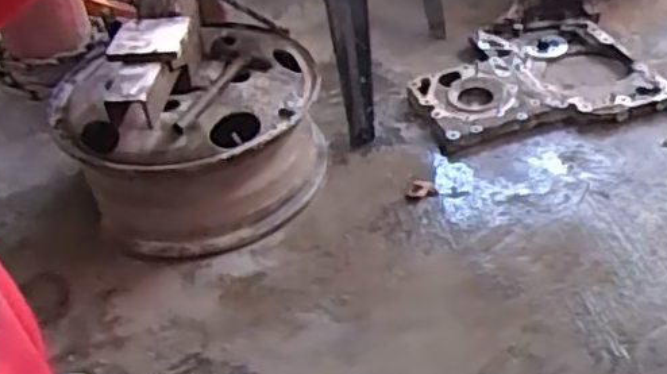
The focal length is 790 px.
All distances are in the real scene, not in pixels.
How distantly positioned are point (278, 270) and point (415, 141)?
38.0 centimetres

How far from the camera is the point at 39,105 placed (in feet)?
5.586

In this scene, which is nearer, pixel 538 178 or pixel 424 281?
pixel 424 281

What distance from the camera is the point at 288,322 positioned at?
3.710 ft

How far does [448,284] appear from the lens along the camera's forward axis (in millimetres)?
1142

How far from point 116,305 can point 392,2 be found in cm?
101.9

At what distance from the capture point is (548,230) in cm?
120.8

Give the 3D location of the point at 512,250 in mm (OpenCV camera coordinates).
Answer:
(261, 93, 1166)

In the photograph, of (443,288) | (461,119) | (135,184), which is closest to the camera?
(443,288)

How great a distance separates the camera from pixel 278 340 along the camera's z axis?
3.622 ft

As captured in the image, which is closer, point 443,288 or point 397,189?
point 443,288

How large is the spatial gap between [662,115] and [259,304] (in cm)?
78.4

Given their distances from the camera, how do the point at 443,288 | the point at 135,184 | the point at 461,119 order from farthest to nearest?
the point at 461,119, the point at 135,184, the point at 443,288

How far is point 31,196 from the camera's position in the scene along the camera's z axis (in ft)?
4.739

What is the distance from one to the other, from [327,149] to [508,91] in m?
0.356

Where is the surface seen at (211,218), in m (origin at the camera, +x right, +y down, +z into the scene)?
(-0.192, 0.049, 1.243)

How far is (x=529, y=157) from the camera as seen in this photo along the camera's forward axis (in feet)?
4.438

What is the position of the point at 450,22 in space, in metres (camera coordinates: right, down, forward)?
(0.259, -0.365, 1.767)

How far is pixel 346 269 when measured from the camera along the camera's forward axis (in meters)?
1.197

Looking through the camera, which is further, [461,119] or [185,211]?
[461,119]

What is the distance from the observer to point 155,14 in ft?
3.933

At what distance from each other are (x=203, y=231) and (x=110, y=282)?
170 millimetres

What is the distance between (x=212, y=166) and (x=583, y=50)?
0.839 m
